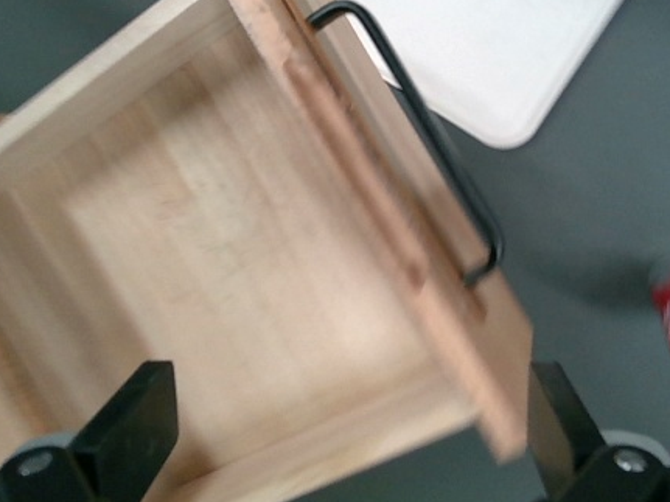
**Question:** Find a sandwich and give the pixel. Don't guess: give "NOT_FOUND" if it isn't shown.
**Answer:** NOT_FOUND

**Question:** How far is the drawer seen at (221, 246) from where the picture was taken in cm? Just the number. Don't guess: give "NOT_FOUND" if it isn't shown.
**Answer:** 38.7

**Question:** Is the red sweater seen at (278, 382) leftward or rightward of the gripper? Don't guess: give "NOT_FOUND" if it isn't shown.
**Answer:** NOT_FOUND

